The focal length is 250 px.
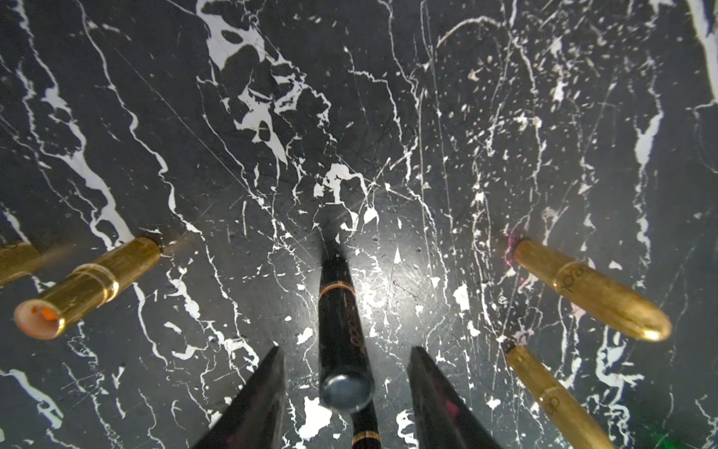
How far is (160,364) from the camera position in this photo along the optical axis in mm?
173

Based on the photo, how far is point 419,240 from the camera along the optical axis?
16.0 cm

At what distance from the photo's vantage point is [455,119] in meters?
0.14

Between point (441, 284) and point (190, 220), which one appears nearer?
point (190, 220)

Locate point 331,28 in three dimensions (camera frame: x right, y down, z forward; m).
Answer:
(-0.010, -0.088, 0.124)

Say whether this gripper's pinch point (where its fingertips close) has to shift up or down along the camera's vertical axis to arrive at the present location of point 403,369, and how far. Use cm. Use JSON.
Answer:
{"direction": "down", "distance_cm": 5.6}

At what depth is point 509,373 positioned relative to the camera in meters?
0.20

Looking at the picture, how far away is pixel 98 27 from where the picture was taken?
11.7 cm

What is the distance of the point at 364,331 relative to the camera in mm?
177

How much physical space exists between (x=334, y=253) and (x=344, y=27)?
11.4cm

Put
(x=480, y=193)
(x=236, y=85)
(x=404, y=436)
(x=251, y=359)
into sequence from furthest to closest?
(x=404, y=436)
(x=251, y=359)
(x=480, y=193)
(x=236, y=85)

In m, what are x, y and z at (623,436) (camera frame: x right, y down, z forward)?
(0.252, 0.187, 0.231)

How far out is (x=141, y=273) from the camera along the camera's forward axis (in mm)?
137

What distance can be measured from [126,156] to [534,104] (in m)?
0.23

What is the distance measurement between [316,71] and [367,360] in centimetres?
12.8

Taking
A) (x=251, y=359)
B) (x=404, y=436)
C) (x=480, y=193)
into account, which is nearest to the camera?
(x=480, y=193)

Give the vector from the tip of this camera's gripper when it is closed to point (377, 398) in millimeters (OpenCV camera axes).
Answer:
(20, 81, 101)

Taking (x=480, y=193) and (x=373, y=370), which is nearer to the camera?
(x=480, y=193)

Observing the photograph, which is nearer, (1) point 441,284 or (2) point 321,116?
(2) point 321,116

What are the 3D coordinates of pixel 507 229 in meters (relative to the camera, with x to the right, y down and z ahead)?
(0.102, 0.006, 0.162)

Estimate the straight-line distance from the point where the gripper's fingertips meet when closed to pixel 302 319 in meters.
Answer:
0.08

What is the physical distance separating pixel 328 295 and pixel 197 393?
142 millimetres

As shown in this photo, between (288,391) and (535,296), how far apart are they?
182 mm

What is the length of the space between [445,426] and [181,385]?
0.639 feet

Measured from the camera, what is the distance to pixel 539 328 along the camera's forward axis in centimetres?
18.8

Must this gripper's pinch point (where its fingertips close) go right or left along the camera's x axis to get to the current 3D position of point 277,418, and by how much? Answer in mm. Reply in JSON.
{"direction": "left", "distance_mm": 20}

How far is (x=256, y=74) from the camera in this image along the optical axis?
127 millimetres
